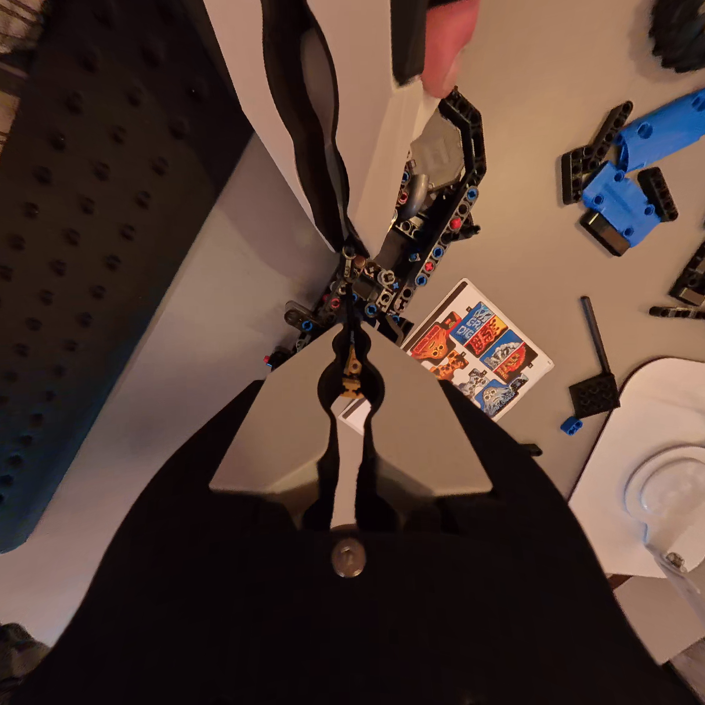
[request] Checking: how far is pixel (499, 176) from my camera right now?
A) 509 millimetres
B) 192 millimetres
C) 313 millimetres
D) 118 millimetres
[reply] B
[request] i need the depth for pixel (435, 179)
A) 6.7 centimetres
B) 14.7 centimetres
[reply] B
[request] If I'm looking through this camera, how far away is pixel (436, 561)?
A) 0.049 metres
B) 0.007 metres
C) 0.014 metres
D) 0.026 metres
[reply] A
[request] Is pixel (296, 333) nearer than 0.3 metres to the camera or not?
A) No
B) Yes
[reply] B
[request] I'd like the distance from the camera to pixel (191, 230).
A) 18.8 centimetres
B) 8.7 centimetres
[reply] A
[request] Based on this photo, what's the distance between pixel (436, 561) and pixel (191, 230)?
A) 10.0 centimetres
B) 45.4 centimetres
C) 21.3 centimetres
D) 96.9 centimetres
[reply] C
